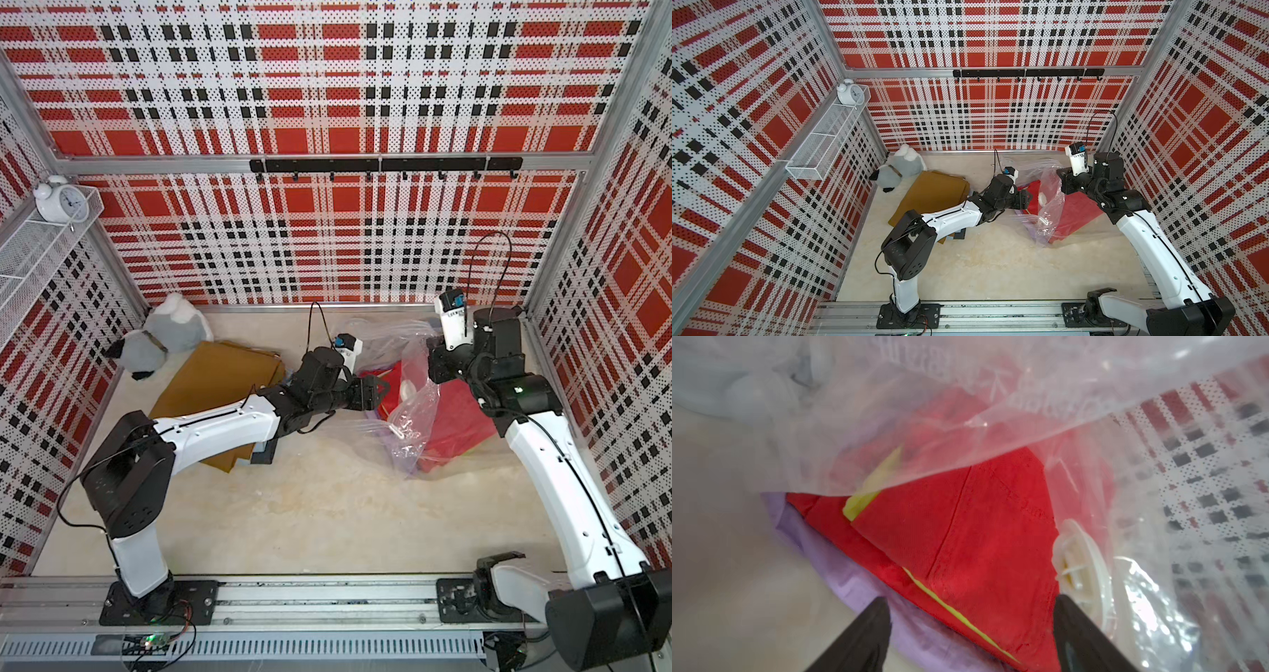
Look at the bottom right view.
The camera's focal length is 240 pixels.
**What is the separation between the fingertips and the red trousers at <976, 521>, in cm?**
11.4cm

